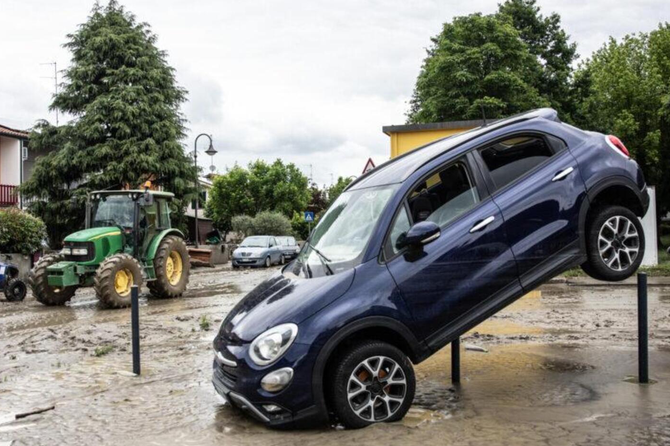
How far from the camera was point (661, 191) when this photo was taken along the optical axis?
44.6m

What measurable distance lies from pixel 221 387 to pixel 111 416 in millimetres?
1200

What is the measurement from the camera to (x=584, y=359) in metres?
8.49

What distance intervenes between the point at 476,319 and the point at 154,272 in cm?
1222

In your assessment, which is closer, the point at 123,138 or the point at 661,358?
the point at 661,358

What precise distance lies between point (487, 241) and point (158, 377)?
13.5ft

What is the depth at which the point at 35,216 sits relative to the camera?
92.0 ft

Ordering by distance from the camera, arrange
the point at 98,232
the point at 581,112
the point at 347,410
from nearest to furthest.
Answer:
the point at 347,410, the point at 98,232, the point at 581,112

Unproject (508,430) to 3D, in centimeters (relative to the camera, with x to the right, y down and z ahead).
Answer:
(130, 155, 556)

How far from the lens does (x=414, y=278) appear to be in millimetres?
5758

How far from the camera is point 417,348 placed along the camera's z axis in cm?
578

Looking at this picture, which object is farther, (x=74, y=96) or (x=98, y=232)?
(x=74, y=96)

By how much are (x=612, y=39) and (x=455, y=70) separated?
20.6 metres

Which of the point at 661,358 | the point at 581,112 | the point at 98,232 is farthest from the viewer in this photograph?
the point at 581,112

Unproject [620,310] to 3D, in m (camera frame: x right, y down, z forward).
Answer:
(5.06, 1.55, 13.21)

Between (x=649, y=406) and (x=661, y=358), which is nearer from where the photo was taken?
(x=649, y=406)

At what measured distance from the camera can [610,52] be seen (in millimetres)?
50429

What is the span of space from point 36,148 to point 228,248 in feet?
39.7

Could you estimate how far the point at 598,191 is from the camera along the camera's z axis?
661 cm

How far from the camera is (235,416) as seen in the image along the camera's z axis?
622 centimetres

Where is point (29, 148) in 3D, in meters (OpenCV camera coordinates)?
(-14.85, -3.61, 35.25)

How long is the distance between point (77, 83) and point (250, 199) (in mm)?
23994

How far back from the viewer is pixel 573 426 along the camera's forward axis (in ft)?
18.4
